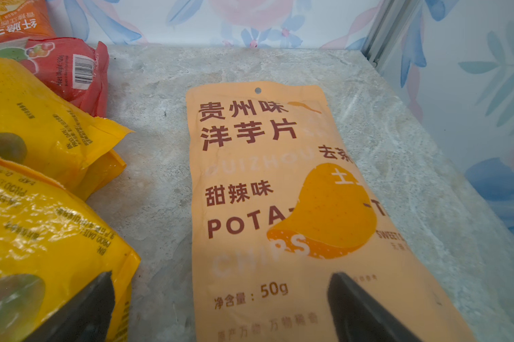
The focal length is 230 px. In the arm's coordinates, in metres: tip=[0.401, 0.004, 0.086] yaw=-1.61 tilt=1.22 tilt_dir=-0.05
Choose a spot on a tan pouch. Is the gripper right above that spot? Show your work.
Tan pouch: at (283, 199)
Spot straight below the gripper: (223, 307)
Gap right in the image ≈ 0.041 m
Gap up in the image ≈ 0.060 m
Image right, in the arm's axes = (cos(yaw), sin(yaw)) = (cos(-1.61), sin(-1.61)) = (-0.039, -0.999)
Image up, in the arm's axes = (-sin(yaw), cos(yaw)) = (0.999, -0.039)
Move = gap right × image right + gap up × image up = 0.041 × (-0.039, -0.999) + 0.060 × (0.999, -0.039) = (0.058, -0.043) m
New position = tip + move = (0.401, 0.004) + (0.058, -0.043) = (0.459, -0.039) m
Distance to move = √(0.058² + (-0.043)²) = 0.072 m
Lined up (within 0.02 m)? 0.072 ≥ 0.02, so no
